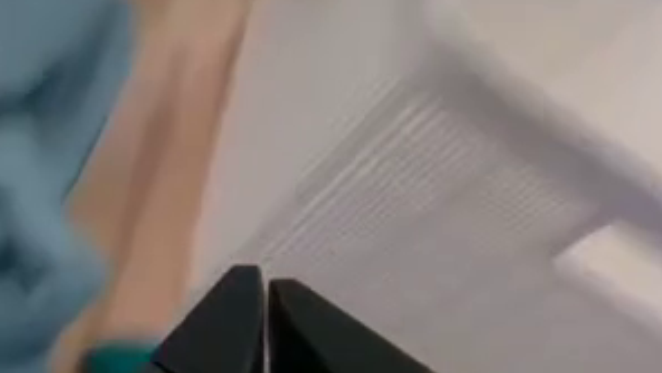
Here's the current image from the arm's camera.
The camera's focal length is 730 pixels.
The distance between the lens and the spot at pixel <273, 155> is 13 in.
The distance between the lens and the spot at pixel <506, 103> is 9 in.
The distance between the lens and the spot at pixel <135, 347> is 13 in.
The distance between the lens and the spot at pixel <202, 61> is 20 in.
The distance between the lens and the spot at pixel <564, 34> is 25 in.
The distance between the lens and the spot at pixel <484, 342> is 14 in.
